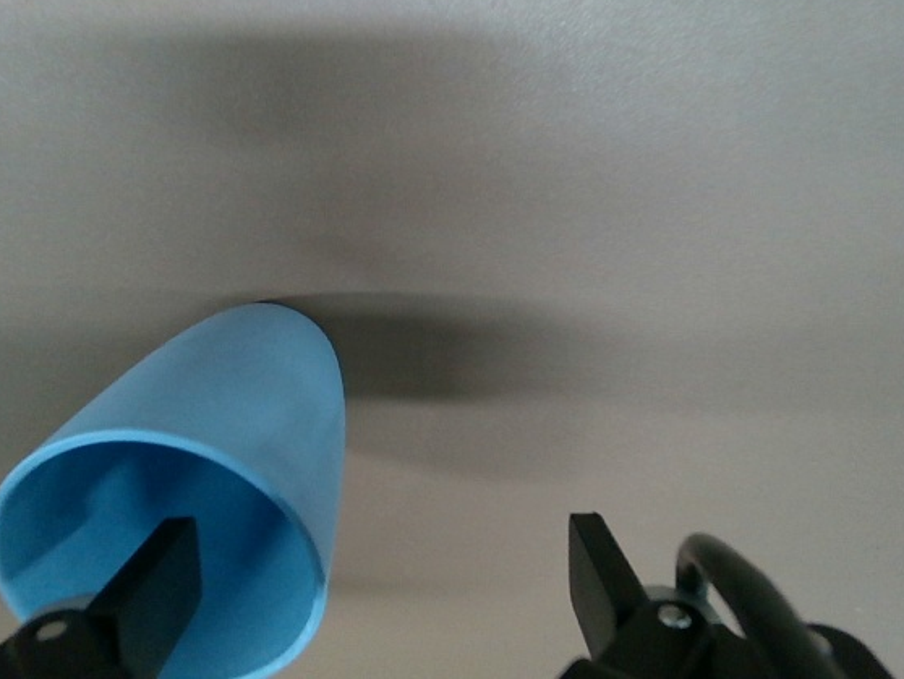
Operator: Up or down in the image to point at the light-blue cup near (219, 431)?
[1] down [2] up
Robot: [2]
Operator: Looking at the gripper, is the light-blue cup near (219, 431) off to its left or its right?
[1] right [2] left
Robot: [2]
